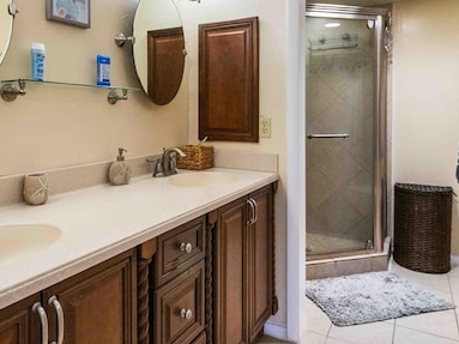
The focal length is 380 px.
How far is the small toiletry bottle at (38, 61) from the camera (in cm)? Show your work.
Endpoints: (37, 42), (37, 81)
Actual size ≈ 14.3 cm
Size in the image = 81 - 42 = 39 px
Distance = focal length × actual size / size in the image = 380 × 14.3 / 39 = 139.3 cm
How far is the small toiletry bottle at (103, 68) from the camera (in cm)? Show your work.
Endpoints: (103, 54), (103, 86)
Actual size ≈ 14.4 cm
Size in the image = 86 - 54 = 32 px
Distance = focal length × actual size / size in the image = 380 × 14.4 / 32 = 171.0 cm
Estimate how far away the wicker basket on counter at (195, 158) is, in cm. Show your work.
Endpoints: (176, 157), (214, 157)
Actual size ≈ 21.6 cm
Size in the image = 214 - 176 = 38 px
Distance = focal length × actual size / size in the image = 380 × 21.6 / 38 = 216.0 cm
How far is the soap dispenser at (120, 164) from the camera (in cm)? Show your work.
Endpoints: (119, 147), (119, 185)
Actual size ≈ 17.5 cm
Size in the image = 185 - 147 = 38 px
Distance = focal length × actual size / size in the image = 380 × 17.5 / 38 = 175.0 cm
